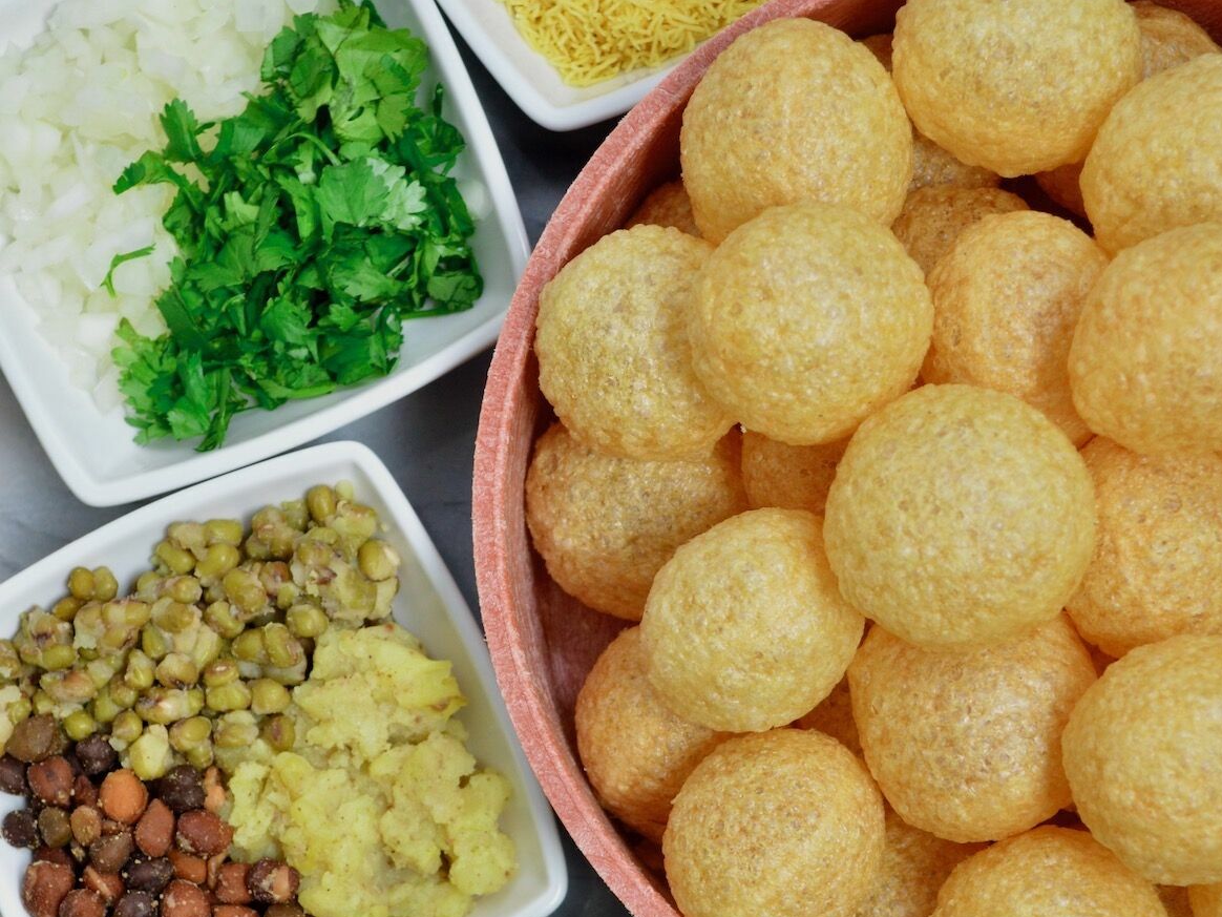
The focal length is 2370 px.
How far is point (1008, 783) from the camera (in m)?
0.401
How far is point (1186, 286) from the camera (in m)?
0.374
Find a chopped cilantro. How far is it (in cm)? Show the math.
Position in the image: (298, 227)
Opposite edges: (186, 436), (406, 34)
Apparent span = √((406 - 186)² + (436 - 34)²) = 458 px
Physical span ≈ 9.3 cm
Depth = focal length × physical span / apparent span = 2370 × 9.3 / 458 = 48.1 cm
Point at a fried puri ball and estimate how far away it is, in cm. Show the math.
Position in the image: (960, 518)
Opposite edges: (825, 526), (1094, 508)
Apparent span = √((1094 - 825)² + (526 - 508)²) = 270 px
Physical span ≈ 4.3 cm
Depth = focal length × physical span / apparent span = 2370 × 4.3 / 270 = 37.7 cm
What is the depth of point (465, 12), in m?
0.486
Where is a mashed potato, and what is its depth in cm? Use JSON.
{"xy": [378, 792], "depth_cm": 47.7}
